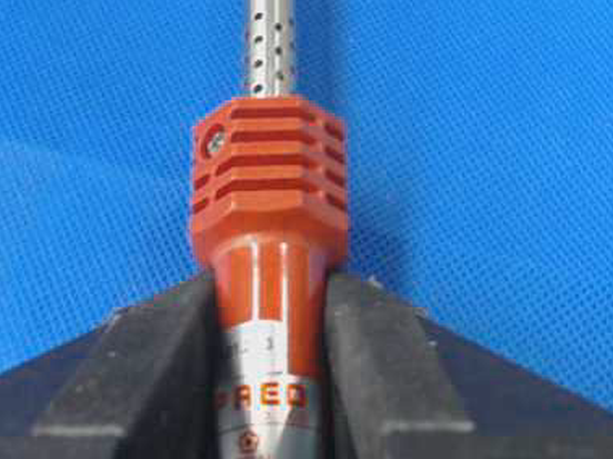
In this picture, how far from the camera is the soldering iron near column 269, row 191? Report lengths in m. about 0.150 metres
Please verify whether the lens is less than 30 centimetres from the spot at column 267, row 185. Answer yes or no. yes
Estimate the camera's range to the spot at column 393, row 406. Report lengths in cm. about 9.0 centimetres
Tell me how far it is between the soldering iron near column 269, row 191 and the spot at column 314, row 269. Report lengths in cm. about 1.3 centimetres
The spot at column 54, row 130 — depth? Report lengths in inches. about 7.0 inches
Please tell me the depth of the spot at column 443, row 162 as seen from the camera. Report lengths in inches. about 6.8 inches
